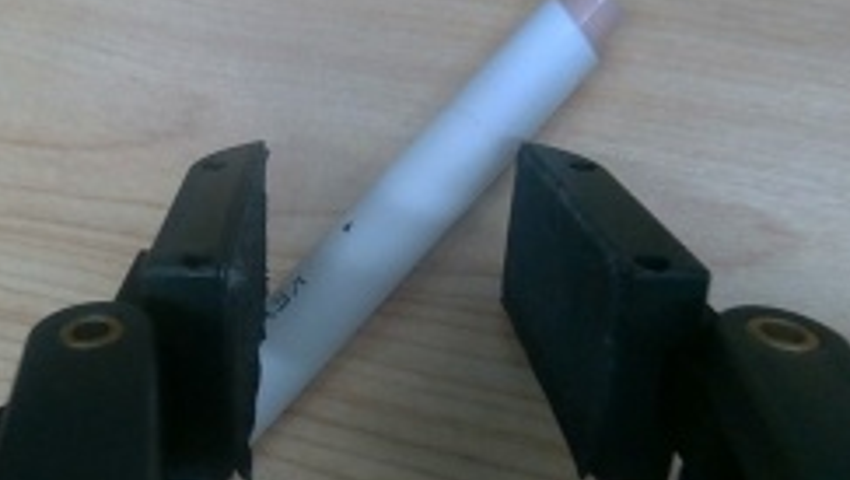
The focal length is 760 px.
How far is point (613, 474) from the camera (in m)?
0.076
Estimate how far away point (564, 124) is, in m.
0.120
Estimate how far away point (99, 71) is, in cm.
13.8
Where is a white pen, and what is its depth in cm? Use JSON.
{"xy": [431, 183], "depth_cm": 11.0}
